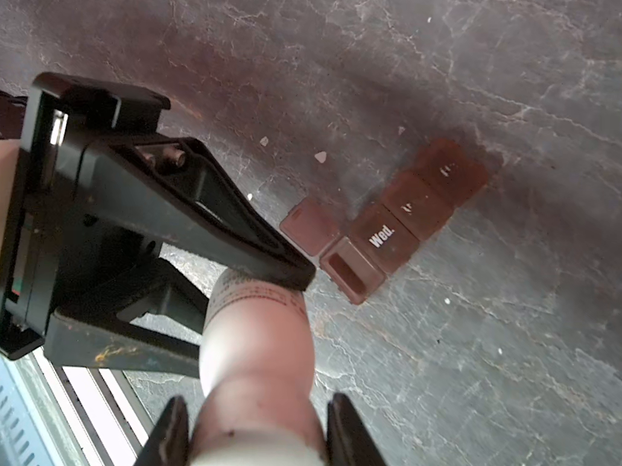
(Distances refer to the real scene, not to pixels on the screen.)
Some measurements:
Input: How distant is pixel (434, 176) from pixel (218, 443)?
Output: Roughly 22.2 cm.
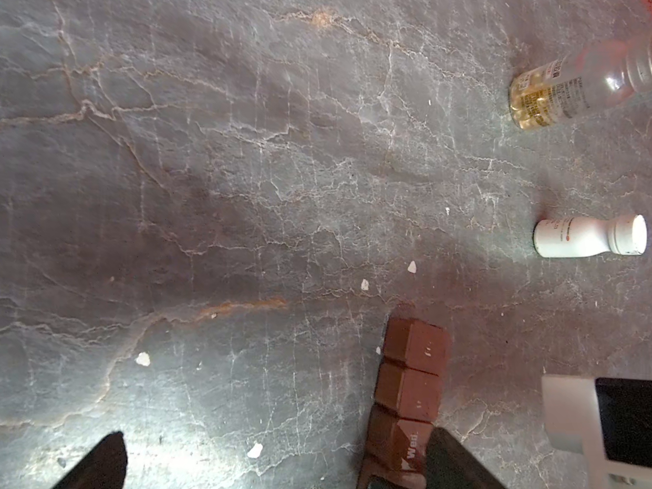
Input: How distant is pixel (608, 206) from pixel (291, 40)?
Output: Roughly 47.7 cm.
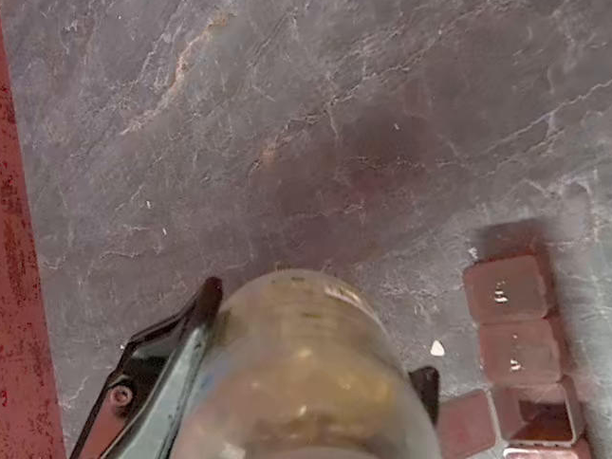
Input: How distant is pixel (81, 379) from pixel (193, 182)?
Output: Roughly 29.4 cm.
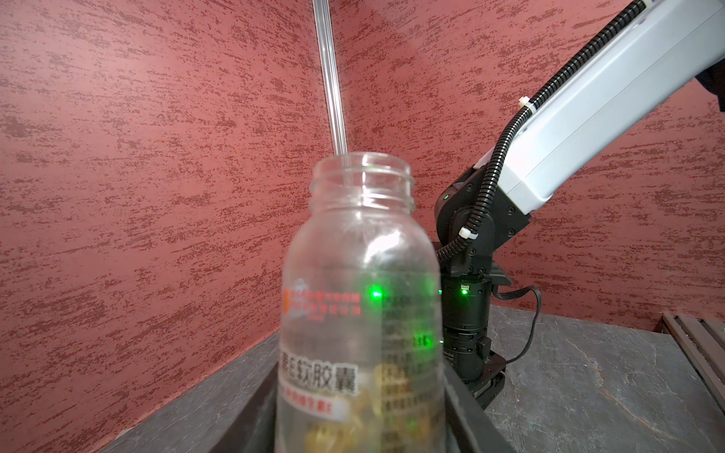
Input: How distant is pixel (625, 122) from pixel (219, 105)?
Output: Roughly 62.1 cm.
